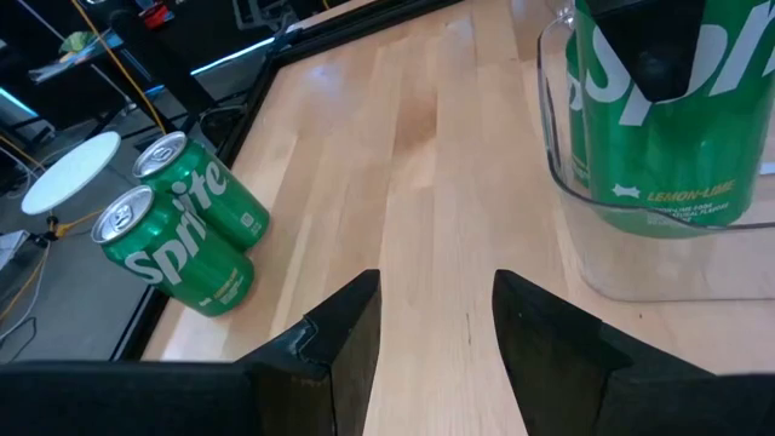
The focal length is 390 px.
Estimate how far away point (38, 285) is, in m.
2.365
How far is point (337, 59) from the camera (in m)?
0.602
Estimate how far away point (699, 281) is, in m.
0.228
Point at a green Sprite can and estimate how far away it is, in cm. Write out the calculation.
Location: (158, 240)
Edges: (106, 207), (247, 292)
Size in the image = sqrt((247 - 106)^2 + (292 - 207)^2) = 165 px
True size: about 12.9 cm
Depth = focal length * true size / size in the image = 390 * 12.9 / 165 = 30.5 cm
